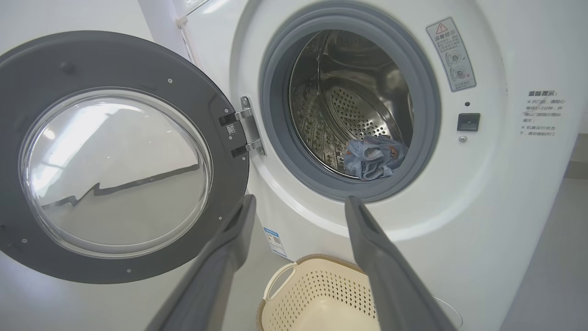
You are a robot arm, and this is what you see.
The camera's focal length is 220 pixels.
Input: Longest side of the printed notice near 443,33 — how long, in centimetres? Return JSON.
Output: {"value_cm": 7.9}
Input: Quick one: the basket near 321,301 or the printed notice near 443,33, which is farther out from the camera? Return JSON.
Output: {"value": "basket"}
